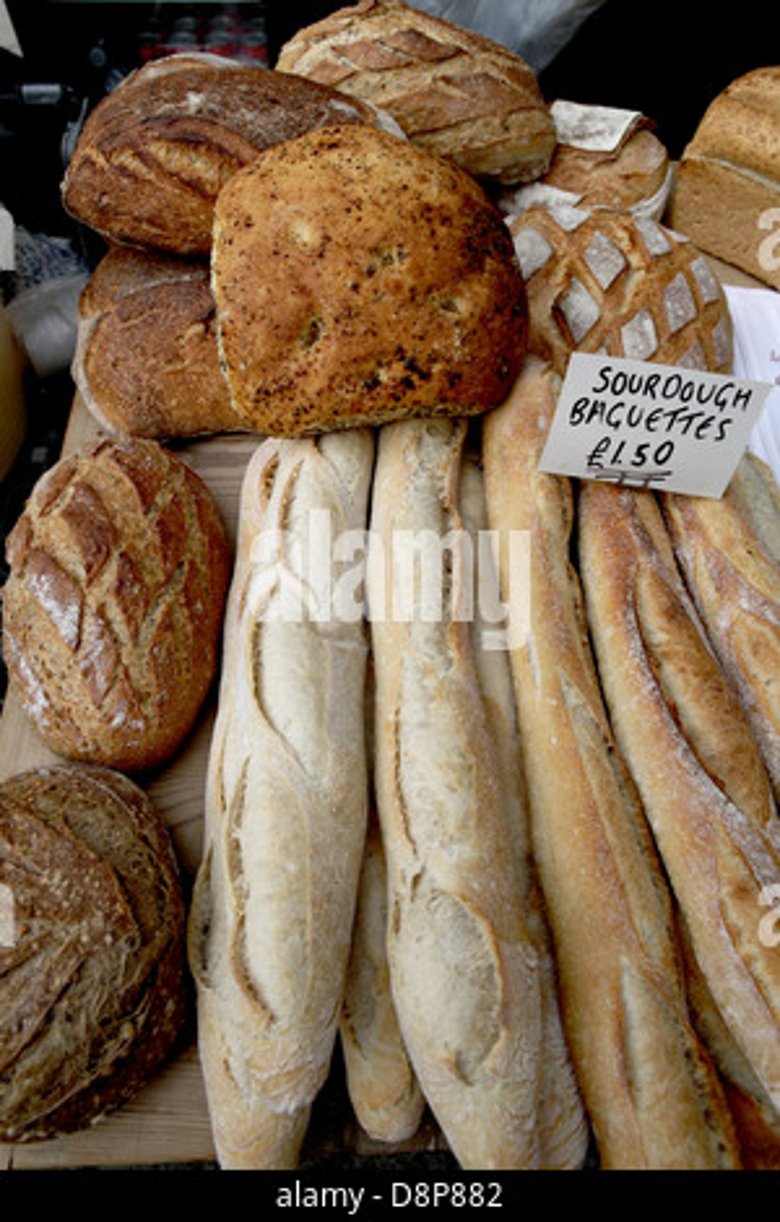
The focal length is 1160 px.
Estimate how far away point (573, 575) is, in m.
0.819
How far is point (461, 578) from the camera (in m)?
0.789
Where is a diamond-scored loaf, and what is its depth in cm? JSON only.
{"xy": [620, 289], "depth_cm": 89.1}
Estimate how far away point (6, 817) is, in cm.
71.0
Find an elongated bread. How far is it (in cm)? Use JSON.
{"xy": [594, 835], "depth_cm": 72.3}
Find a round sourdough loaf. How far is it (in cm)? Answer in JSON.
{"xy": [185, 144], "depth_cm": 87.7}
